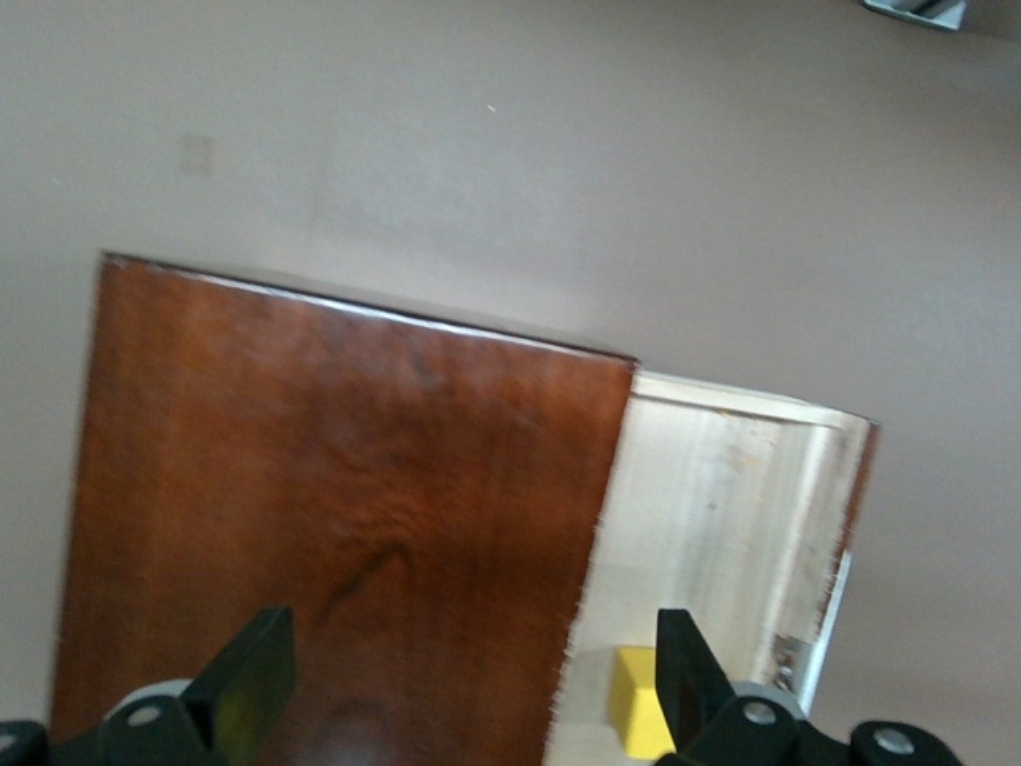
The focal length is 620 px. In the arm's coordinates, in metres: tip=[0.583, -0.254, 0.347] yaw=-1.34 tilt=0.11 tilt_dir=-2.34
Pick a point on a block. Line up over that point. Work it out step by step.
Block: pixel (634, 704)
Going straight down, the gripper lands at: (477, 464)
Error right in the picture ~ 0.093 m
Error up in the picture ~ -0.173 m
Picture right, in the arm's axes = (cos(yaw), sin(yaw)) = (cos(-1.34), sin(-1.34)) = (0.229, -0.973)
Picture up, in the arm's axes = (-sin(yaw), cos(yaw)) = (0.973, 0.229)
Move = error right * picture right + error up * picture up = 0.093 * (0.229, -0.973) + (-0.173) * (0.973, 0.229) = (-0.147, -0.130) m
Target = tip + move = (0.583, -0.254) + (-0.147, -0.130) = (0.436, -0.384) m
Length of the move = sqrt((-0.147)**2 + (-0.130)**2) = 0.196 m
Lined up already (within 0.02 m)? 0.196 >= 0.02, so no
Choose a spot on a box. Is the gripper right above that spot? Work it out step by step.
Box: pixel (353, 479)
Going straight down, the gripper lands at: (477, 464)
Error right in the picture ~ -0.061 m
Error up in the picture ~ -0.005 m
Picture right, in the arm's axes = (cos(yaw), sin(yaw)) = (cos(-1.34), sin(-1.34)) = (0.229, -0.973)
Picture up, in the arm's axes = (-sin(yaw), cos(yaw)) = (0.973, 0.229)
Move = error right * picture right + error up * picture up = -0.061 * (0.229, -0.973) + (-0.005) * (0.973, 0.229) = (-0.019, 0.058) m
Target = tip + move = (0.583, -0.254) + (-0.019, 0.058) = (0.564, -0.196) m
Length of the move = sqrt((-0.019)**2 + 0.058**2) = 0.061 m
Lined up (within 0.02 m)? 0.061 >= 0.02, so no
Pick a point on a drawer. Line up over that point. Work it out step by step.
Drawer: pixel (718, 513)
Going straight down, the gripper lands at: (477, 464)
Error right in the picture ~ 0.162 m
Error up in the picture ~ -0.069 m
Picture right, in the arm's axes = (cos(yaw), sin(yaw)) = (cos(-1.34), sin(-1.34)) = (0.229, -0.973)
Picture up, in the arm's axes = (-sin(yaw), cos(yaw)) = (0.973, 0.229)
Move = error right * picture right + error up * picture up = 0.162 * (0.229, -0.973) + (-0.069) * (0.973, 0.229) = (-0.030, -0.173) m
Target = tip + move = (0.583, -0.254) + (-0.030, -0.173) = (0.553, -0.427) m
Length of the move = sqrt((-0.030)**2 + (-0.173)**2) = 0.176 m
Lined up already (within 0.02 m)? 0.176 >= 0.02, so no
